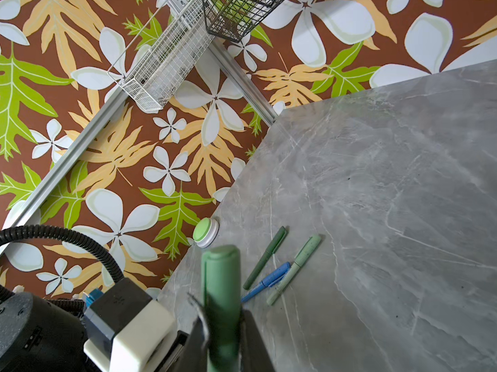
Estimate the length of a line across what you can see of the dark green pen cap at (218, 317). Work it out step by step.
Physical size ≈ 1.2 cm
Opposite edges: (207, 317), (240, 317)
Apparent size = 240 − 207 = 33 px
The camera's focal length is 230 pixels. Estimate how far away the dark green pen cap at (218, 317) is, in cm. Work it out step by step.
Distance from the camera = focal length × physical size ÷ apparent size = 230 × 1.2 ÷ 33 = 8.4 cm
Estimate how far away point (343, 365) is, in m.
0.273
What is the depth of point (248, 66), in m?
0.722
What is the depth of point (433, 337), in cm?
23.2
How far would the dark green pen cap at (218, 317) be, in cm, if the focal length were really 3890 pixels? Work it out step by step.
Distance from the camera = focal length × physical size ÷ apparent size = 3890 × 1.2 ÷ 33 = 141.5 cm
